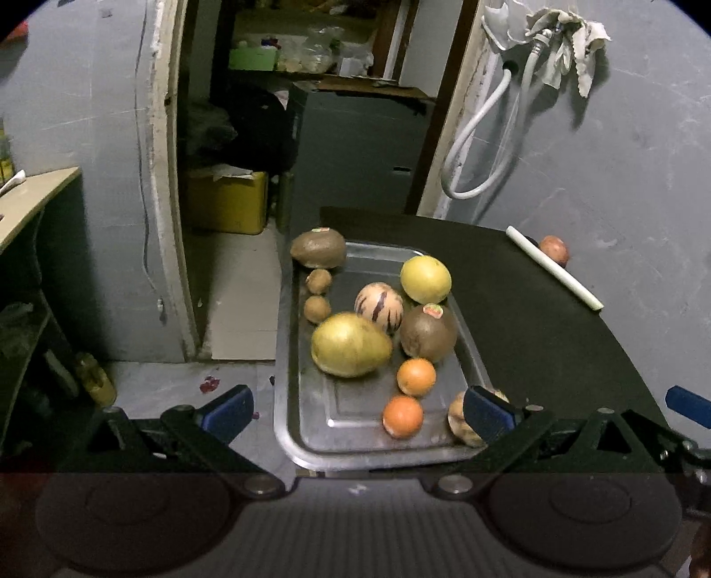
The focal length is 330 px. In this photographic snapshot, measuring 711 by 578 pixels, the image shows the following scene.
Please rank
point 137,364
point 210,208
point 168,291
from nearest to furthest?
point 168,291
point 137,364
point 210,208

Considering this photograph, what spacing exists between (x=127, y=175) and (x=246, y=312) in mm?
805

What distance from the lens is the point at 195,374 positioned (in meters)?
1.07

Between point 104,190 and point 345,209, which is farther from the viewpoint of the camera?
point 104,190

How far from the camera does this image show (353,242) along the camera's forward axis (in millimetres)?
445

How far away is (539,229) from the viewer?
651 mm

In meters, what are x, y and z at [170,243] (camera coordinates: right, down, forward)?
(-0.518, -0.180, 0.782)

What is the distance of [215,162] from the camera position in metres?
1.43

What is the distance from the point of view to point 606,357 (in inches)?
16.06

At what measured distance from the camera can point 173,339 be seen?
1.01m

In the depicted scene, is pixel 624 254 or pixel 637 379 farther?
pixel 624 254

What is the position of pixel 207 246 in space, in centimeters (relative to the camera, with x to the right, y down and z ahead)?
(-81.1, -33.2, 159.2)

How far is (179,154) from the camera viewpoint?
691 millimetres

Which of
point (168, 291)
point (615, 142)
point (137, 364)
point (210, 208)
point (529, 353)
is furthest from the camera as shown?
point (210, 208)

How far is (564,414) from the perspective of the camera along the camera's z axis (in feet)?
1.03

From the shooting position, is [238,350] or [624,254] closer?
[624,254]

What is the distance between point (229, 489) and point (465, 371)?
1.016 ft

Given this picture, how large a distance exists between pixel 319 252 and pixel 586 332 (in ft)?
1.42

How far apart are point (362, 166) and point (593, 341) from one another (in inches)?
38.72

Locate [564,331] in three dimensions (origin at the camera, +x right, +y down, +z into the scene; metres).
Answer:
(0.308, 0.033, 0.430)

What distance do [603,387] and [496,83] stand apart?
0.72 meters

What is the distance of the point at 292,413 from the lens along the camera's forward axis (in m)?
0.25

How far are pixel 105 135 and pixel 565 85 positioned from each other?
1053 mm
